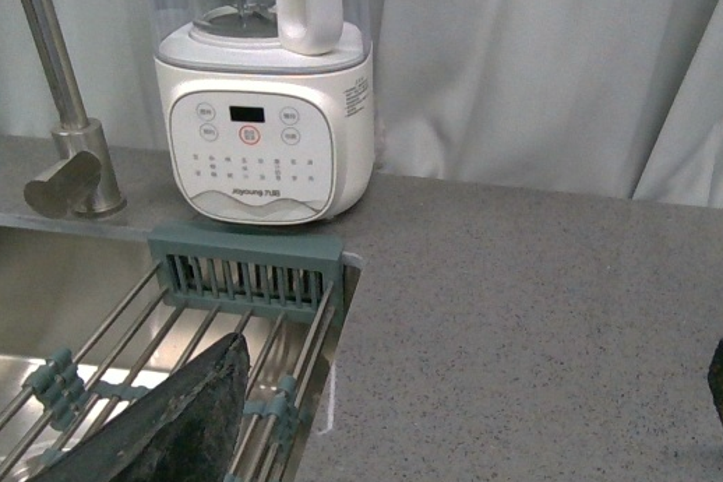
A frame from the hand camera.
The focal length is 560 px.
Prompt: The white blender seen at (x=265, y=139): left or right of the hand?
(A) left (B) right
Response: A

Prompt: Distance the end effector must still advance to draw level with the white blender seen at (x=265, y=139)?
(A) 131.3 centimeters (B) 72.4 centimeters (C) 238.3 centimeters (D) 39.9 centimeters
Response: D

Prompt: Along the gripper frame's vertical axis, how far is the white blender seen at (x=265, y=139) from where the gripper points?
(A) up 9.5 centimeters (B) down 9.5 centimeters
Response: B

